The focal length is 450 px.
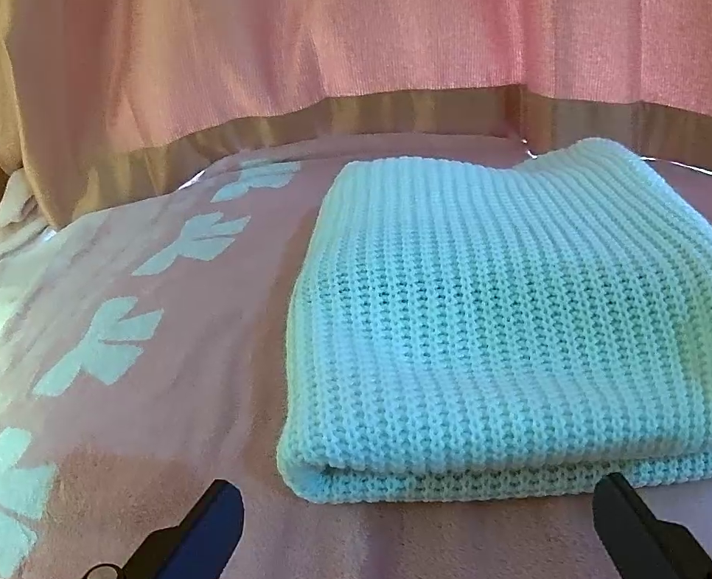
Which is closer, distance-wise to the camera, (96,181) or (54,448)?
(54,448)

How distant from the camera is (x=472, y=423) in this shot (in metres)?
0.15

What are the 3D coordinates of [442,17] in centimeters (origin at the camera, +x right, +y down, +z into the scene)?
(8.5, -31.2, 44.3)

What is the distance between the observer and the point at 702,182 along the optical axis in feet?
1.30

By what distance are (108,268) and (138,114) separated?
0.691 feet

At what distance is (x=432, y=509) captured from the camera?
165 millimetres

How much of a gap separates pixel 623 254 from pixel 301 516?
0.17 m

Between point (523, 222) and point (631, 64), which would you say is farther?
point (631, 64)

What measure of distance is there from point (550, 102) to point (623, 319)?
1.217ft

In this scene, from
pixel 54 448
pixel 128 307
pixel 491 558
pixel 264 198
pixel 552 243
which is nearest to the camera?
pixel 491 558

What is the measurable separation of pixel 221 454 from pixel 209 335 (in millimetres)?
101

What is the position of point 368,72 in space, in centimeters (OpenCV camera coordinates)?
(0.8, -25.5, 49.1)

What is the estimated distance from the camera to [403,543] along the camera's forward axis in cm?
15.5

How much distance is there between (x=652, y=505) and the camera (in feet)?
0.47

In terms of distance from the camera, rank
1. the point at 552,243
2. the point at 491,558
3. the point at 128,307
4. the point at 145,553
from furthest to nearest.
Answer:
the point at 128,307 → the point at 552,243 → the point at 491,558 → the point at 145,553

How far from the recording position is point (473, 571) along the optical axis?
0.455ft

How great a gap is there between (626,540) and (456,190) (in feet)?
0.65

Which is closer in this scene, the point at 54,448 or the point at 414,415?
the point at 414,415

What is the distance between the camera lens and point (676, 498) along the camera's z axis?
14.1cm

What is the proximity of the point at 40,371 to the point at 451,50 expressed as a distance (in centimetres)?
51.4

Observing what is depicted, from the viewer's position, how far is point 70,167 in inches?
19.08

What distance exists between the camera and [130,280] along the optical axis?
379mm

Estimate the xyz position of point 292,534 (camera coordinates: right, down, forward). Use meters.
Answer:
(-0.029, 0.098, 0.165)
